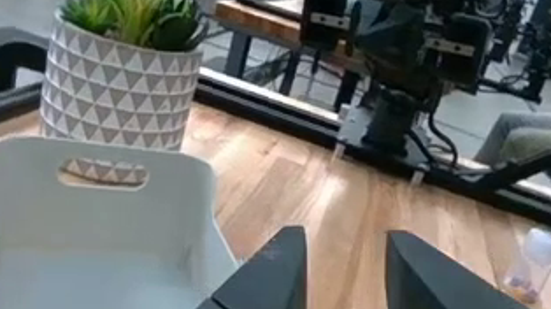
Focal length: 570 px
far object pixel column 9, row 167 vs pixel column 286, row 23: pixel column 286, row 23
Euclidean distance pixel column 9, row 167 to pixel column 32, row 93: 27.7 centimeters
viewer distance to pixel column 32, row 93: 61.5 centimeters
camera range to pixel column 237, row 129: 74.2 centimeters
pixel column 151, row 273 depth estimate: 40.1 centimeters
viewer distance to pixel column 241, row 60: 172.4 centimeters
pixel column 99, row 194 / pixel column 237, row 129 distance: 35.9 centimeters
